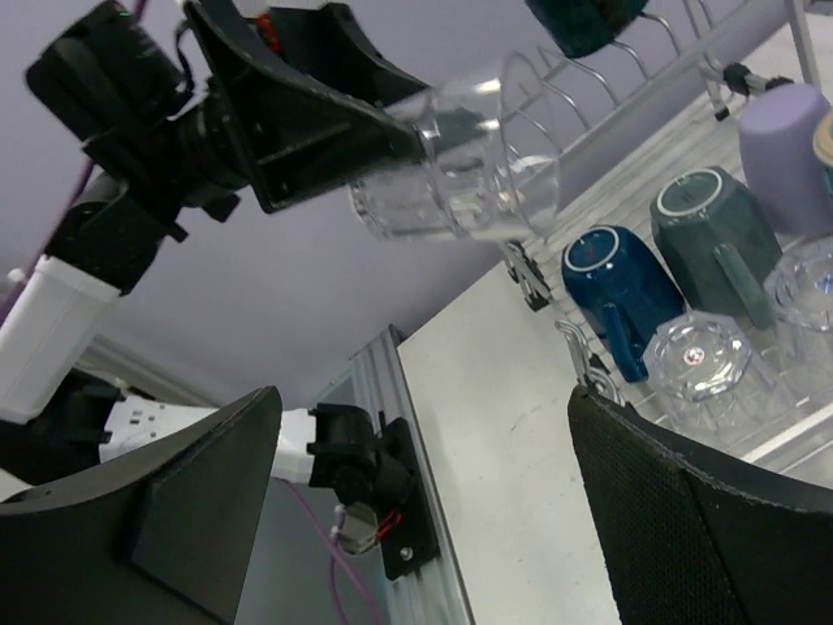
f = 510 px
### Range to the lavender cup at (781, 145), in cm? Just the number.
37.5

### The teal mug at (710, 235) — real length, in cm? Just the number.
13.1

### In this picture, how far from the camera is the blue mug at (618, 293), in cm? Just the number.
40.5

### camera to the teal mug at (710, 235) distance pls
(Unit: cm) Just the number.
37.0

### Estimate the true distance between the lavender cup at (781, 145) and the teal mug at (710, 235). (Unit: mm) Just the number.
88

